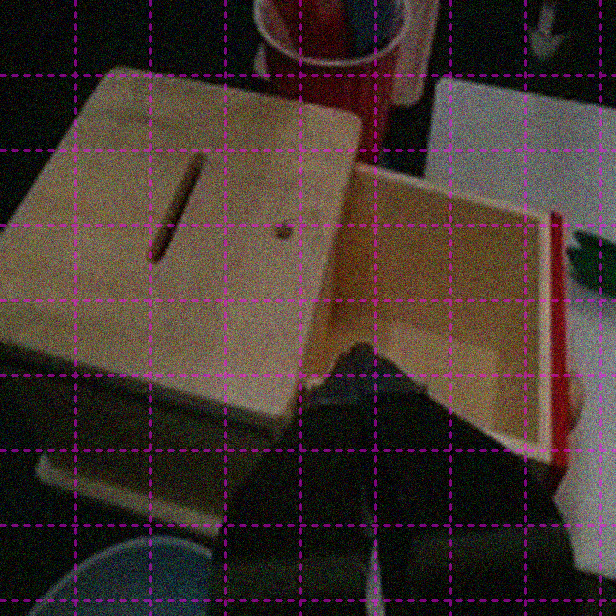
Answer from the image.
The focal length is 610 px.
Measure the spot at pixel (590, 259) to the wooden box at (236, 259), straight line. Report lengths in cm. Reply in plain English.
approx 23.4 cm

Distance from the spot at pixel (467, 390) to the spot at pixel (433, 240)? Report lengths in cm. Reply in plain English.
Roughly 7.1 cm in a straight line.

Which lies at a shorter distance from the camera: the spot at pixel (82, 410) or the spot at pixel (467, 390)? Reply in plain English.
The spot at pixel (82, 410), I think.

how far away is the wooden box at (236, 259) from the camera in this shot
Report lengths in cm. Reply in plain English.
27.1 cm from the camera.

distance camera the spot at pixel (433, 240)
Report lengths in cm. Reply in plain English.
I'd estimate 32.4 cm.

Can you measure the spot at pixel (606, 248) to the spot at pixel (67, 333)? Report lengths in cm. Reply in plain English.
That's roughly 31.2 cm.

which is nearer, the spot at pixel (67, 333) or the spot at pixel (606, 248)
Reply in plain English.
The spot at pixel (67, 333) is nearer the lens.

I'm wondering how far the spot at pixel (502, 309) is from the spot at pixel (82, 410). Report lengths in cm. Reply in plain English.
It's about 22.1 cm.

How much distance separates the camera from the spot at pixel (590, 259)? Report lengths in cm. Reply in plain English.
37.2 cm.

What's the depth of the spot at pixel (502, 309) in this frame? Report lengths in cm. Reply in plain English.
Its depth is about 33.6 cm.

